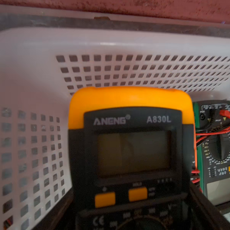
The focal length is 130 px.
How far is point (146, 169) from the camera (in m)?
0.072
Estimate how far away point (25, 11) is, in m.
0.204
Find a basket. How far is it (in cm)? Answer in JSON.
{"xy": [89, 36], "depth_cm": 10.6}
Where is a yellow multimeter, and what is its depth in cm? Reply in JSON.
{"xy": [129, 103], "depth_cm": 6.8}
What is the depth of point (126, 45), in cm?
11.5
